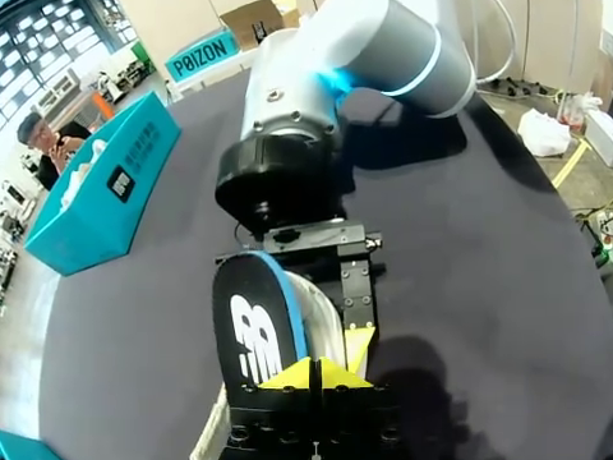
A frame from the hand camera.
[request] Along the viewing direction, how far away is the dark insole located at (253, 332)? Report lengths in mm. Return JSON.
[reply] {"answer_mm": 123}
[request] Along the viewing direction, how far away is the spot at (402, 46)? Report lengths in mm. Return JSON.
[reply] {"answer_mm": 181}
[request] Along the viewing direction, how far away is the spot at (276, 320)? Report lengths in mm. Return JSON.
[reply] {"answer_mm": 114}
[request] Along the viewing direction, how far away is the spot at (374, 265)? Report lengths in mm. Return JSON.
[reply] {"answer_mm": 252}
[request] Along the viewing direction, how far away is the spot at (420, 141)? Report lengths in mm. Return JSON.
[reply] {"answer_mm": 334}
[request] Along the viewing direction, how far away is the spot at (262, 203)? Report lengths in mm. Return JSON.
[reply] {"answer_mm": 165}
